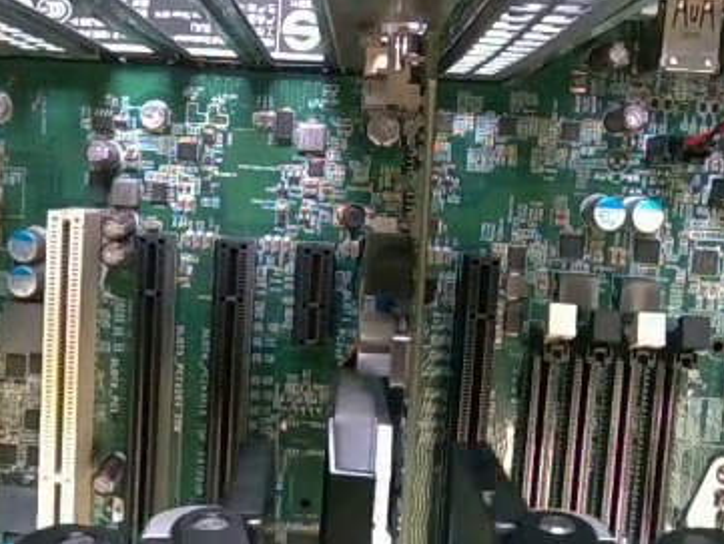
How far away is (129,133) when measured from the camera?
0.649ft

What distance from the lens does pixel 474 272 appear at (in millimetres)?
196

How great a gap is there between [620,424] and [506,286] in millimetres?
45

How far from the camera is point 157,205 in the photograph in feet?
0.66

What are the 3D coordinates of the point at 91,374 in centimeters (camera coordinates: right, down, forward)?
(-7.0, 2.6, 20.0)

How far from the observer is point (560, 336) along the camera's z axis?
0.617ft

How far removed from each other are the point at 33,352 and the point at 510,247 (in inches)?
4.96

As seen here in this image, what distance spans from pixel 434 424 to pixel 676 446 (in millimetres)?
62

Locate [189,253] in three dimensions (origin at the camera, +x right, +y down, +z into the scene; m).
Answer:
(-0.045, -0.005, 0.201)

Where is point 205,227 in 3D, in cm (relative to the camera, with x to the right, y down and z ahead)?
(-4.0, -1.1, 20.1)

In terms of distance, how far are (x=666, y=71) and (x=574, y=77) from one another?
0.02 m

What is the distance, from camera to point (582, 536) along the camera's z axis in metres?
0.11

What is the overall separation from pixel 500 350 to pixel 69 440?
0.363 feet

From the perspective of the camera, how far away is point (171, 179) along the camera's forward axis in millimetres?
199

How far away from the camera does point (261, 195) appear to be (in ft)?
0.66

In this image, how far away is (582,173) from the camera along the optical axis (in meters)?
0.20

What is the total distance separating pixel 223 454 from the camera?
0.672 feet

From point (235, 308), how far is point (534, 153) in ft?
0.28

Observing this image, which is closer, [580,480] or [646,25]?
[646,25]
